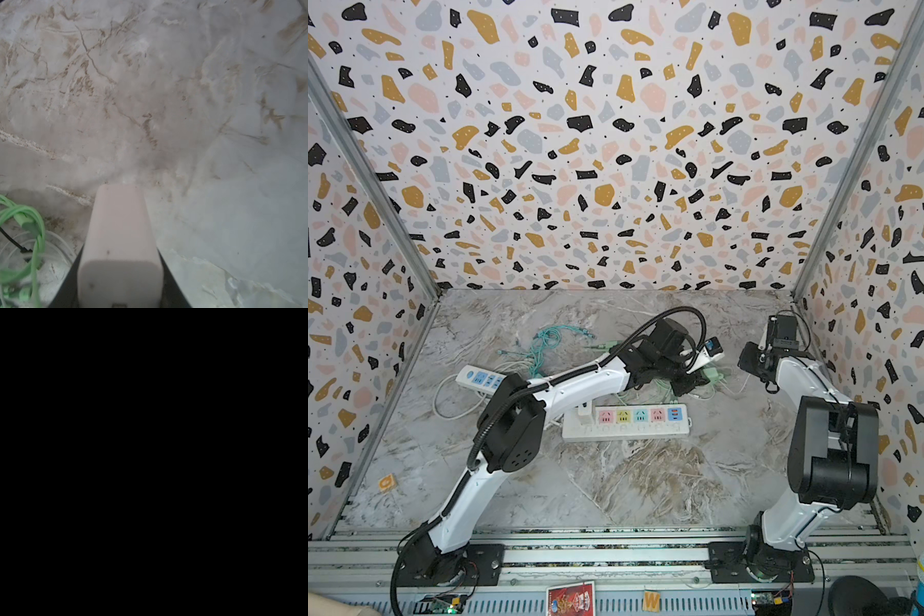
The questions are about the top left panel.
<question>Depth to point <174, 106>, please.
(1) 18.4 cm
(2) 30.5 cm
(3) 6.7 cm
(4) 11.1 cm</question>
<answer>1</answer>
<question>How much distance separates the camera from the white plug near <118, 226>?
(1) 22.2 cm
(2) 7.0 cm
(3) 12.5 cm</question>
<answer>2</answer>
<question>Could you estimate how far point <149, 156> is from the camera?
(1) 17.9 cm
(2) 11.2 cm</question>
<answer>1</answer>
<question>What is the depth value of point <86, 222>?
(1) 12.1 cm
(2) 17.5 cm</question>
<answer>2</answer>
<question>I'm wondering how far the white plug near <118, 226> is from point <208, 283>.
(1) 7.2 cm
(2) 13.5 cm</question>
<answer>2</answer>
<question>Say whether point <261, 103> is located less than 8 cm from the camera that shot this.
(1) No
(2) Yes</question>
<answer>1</answer>
